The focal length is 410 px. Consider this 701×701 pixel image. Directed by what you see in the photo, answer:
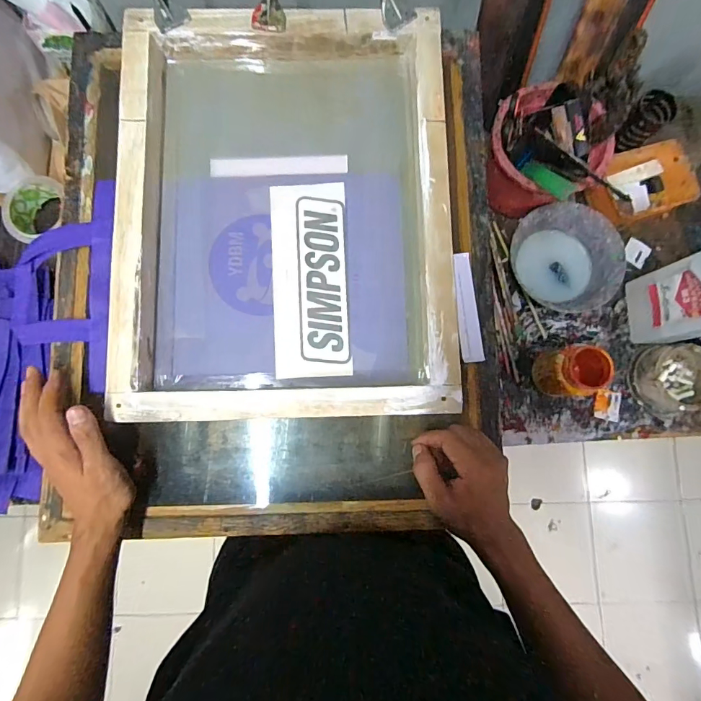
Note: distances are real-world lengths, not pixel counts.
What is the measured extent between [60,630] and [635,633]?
1.549 meters

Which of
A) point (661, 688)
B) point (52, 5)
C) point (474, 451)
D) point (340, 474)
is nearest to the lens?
point (474, 451)

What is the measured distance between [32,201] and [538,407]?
32.06 inches

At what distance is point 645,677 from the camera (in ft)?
3.988

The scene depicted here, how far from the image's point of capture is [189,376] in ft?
1.493

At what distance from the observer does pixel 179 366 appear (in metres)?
0.456

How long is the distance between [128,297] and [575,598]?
147.9cm

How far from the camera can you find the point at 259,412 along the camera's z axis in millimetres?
422

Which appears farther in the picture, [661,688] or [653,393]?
[661,688]

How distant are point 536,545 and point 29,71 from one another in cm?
164.2

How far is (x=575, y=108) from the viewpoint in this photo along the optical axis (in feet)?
1.573

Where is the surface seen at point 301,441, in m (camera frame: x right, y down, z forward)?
(-0.055, 0.101, 0.460)

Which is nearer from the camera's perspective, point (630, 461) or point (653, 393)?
point (653, 393)

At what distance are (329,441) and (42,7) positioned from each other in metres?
0.676

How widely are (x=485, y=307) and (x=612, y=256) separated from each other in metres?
0.254

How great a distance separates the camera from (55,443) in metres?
0.381

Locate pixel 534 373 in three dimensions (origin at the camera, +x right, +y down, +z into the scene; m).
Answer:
(0.269, 0.033, 0.609)

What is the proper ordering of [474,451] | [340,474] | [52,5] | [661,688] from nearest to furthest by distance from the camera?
[474,451], [340,474], [52,5], [661,688]

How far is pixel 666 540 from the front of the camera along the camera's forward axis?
1354 millimetres

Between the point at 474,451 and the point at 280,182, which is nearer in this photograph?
the point at 474,451

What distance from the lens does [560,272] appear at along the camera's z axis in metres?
0.620

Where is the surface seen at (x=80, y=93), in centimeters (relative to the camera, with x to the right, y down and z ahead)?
(-32.6, -31.0, 48.9)

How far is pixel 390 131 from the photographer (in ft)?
1.639
